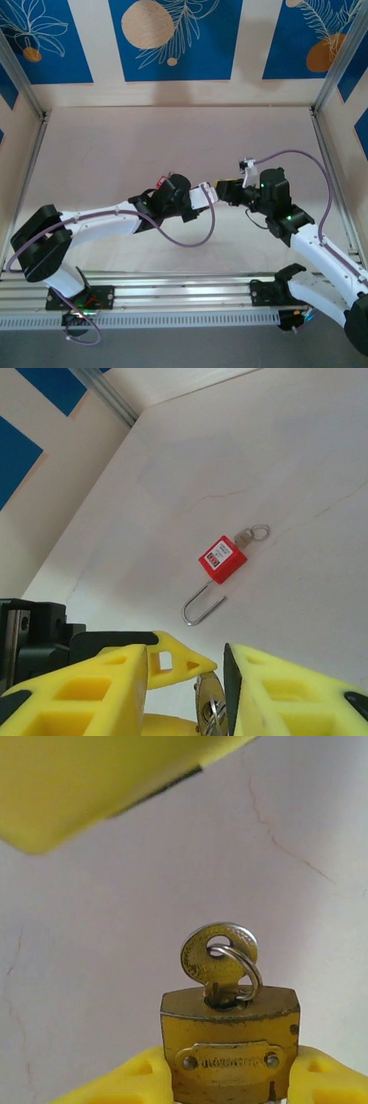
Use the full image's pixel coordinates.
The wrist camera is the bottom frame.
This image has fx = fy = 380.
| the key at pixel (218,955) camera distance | 8.6 cm. |
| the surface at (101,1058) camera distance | 26.7 cm. |
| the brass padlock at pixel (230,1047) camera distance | 7.8 cm. |
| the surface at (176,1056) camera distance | 8.2 cm. |
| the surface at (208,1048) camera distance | 7.9 cm. |
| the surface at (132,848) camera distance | 35.7 cm. |
